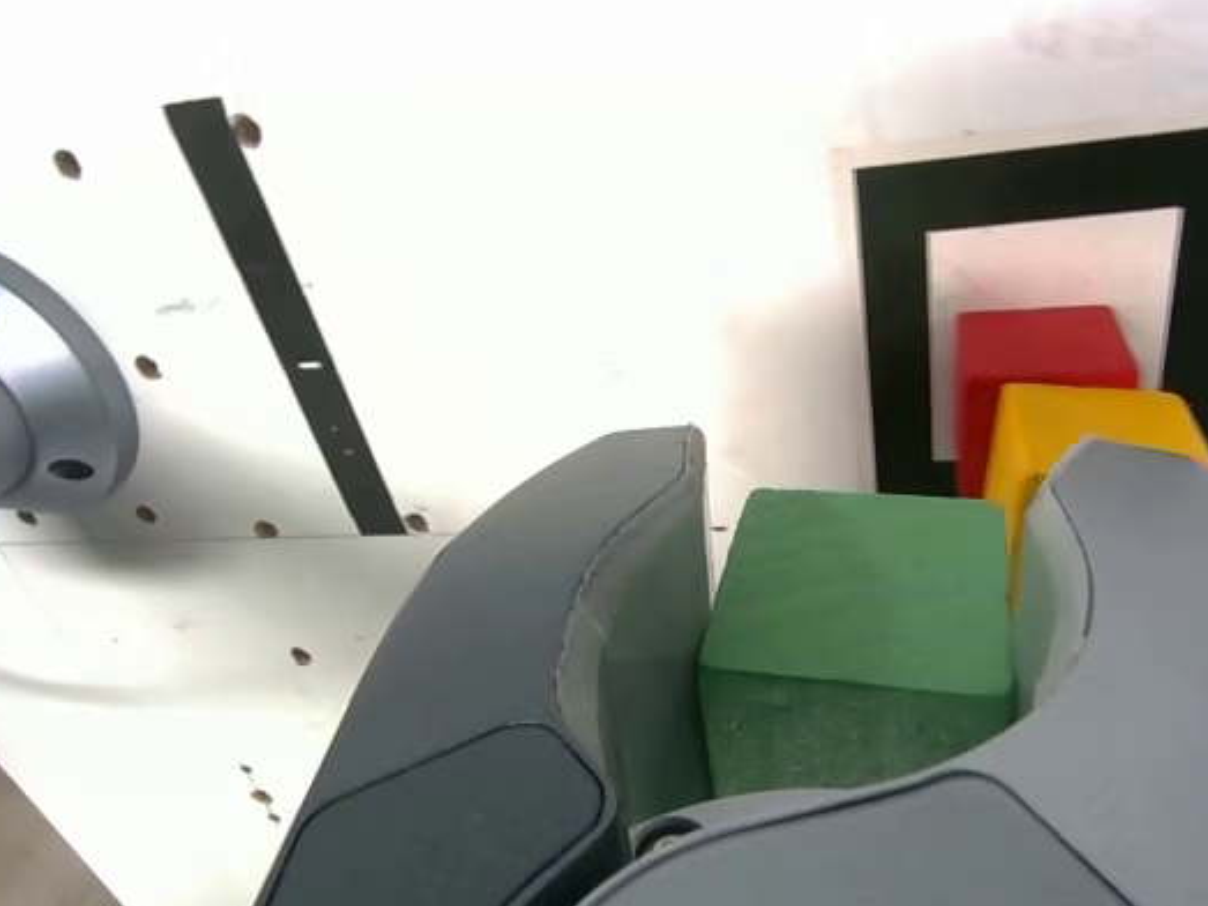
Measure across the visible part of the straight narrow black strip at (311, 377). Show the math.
Actual span ≈ 14.8 cm
Endpoints: (191, 103), (379, 533)
Span in the image = sqrt((379 - 191)^2 + (533 - 103)^2) = 469 px
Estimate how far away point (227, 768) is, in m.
0.443
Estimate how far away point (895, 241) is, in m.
0.240
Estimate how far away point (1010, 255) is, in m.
0.236
